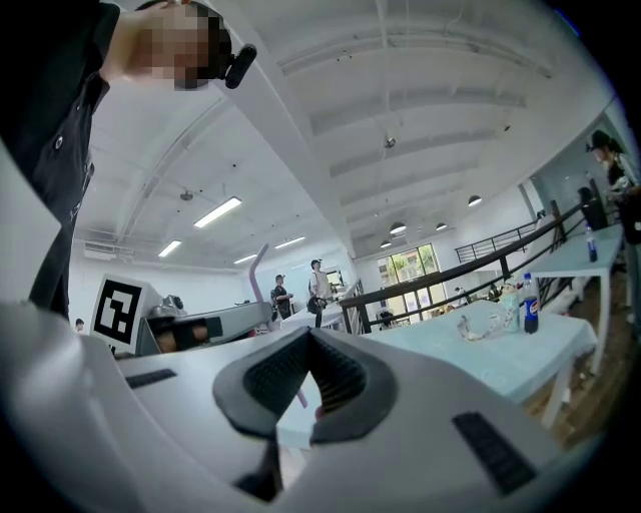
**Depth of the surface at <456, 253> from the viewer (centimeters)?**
572.0 cm

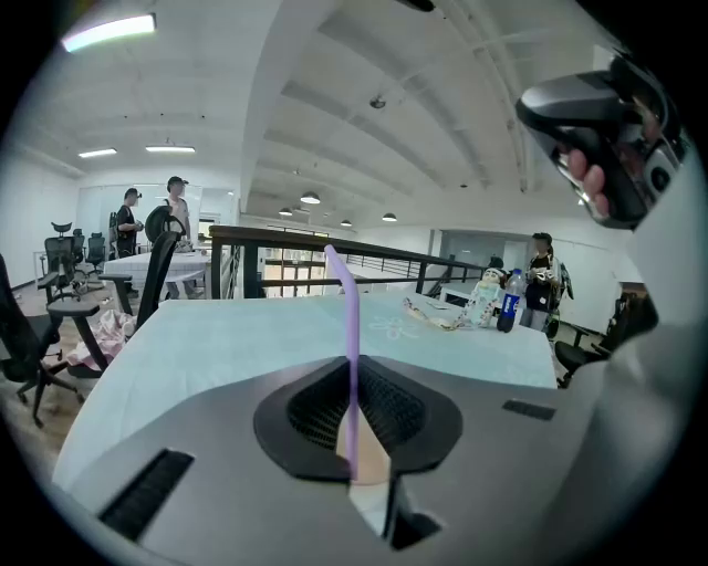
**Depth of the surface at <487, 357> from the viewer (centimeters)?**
31.5 cm

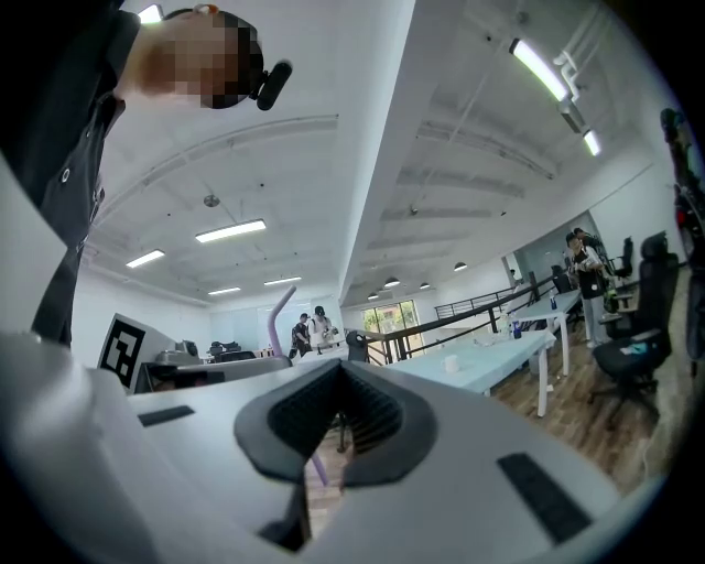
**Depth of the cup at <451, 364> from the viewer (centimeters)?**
84.1 cm

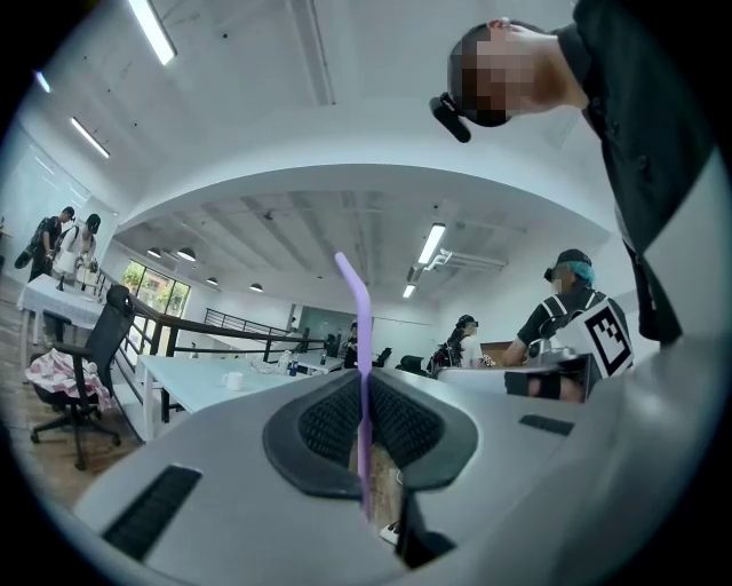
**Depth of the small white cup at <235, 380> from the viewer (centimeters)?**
76.7 cm

